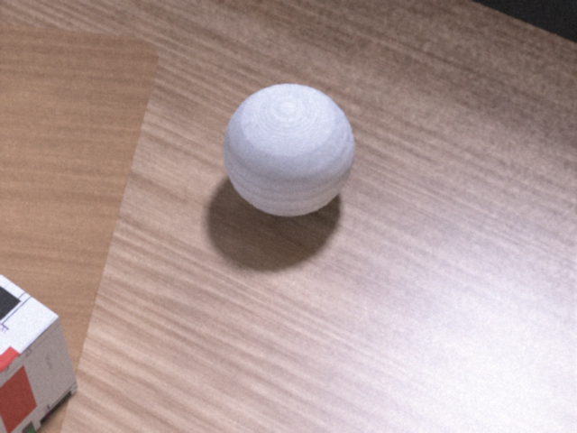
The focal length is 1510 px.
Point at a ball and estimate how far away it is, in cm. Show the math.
Position in the image: (288, 150)
Endpoints: (288, 84), (288, 216)
Apparent span = 216 - 84 = 132 px
Real span: about 5.6 cm
Distance from the camera = focal length * real span / apparent span = 1510 * 5.6 / 132 = 64.1 cm
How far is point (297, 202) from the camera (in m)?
0.634
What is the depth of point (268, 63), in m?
0.718
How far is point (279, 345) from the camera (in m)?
0.627
